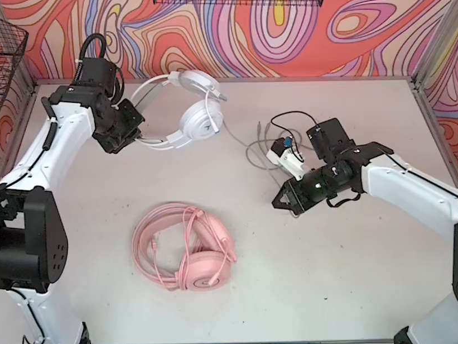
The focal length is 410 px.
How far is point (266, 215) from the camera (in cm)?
96.0
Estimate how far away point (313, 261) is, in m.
0.89
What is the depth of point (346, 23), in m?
1.14
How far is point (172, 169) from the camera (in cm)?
90.7
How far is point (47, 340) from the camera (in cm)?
59.6
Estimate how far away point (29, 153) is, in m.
0.54
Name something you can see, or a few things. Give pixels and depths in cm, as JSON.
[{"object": "pink headphones", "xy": [207, 262], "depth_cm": 79.1}]
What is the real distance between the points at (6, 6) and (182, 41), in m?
0.47
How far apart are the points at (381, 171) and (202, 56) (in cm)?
71.8
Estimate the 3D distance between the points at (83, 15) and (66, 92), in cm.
52.6
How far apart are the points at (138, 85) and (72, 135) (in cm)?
36.2
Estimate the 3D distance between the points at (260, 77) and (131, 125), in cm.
58.9
